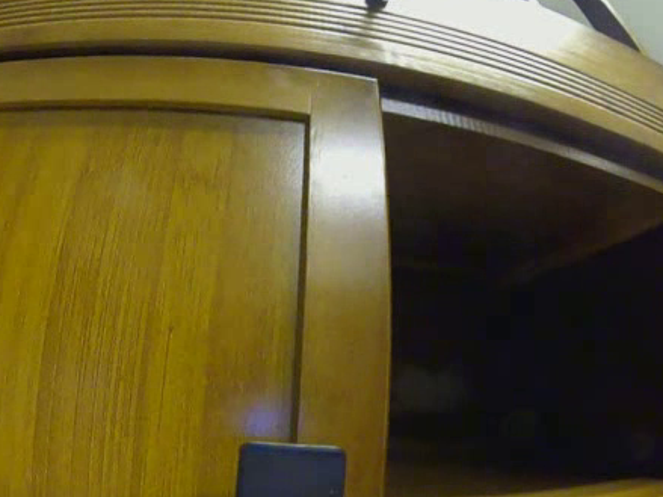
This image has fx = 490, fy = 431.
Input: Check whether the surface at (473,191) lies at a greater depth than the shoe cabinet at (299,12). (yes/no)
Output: Yes.
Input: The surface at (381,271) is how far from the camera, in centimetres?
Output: 18.2 centimetres.
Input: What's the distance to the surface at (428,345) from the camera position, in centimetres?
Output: 55.3 centimetres.
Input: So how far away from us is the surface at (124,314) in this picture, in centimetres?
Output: 15.6 centimetres.
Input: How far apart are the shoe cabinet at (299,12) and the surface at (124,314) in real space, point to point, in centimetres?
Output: 19.9 centimetres.
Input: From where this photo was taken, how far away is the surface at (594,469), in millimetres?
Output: 364 millimetres.
